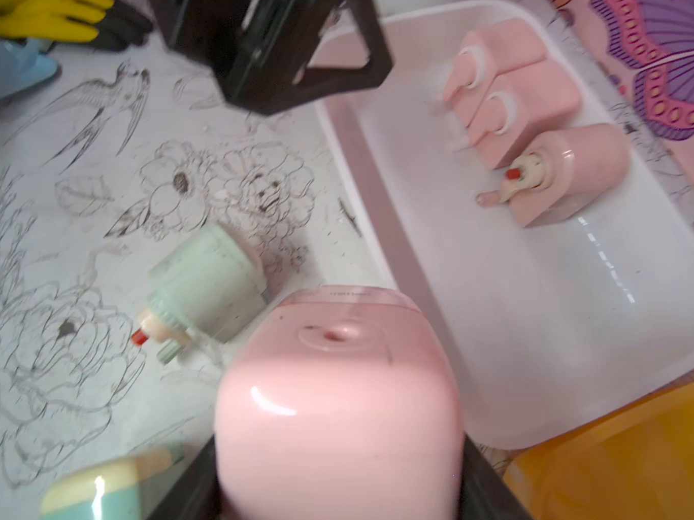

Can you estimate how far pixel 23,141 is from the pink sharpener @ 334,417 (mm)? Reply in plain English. Somewhere around 450 millimeters.
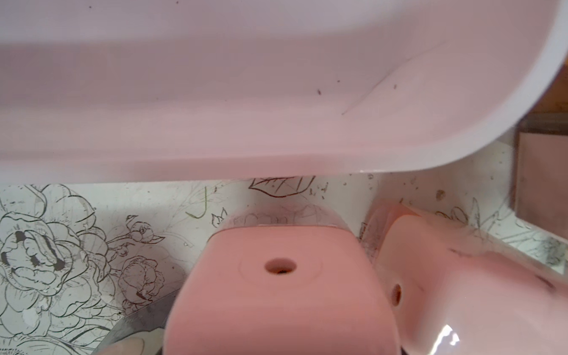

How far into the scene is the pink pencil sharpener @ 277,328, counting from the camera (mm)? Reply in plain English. Somewhere near 61 millimeters.
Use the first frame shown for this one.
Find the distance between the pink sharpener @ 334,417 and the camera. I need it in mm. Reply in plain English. Approximately 65 millimeters.
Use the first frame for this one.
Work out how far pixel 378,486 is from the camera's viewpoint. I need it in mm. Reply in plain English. The depth is 66 millimeters.
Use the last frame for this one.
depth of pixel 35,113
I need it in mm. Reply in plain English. It's roughly 158 millimeters from the lens.
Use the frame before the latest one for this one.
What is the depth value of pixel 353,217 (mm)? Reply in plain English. Around 341 millimeters.
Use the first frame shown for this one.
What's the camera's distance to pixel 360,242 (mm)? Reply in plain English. Around 333 millimeters.
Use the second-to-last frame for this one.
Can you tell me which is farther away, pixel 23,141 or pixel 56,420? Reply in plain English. Pixel 23,141, by depth.
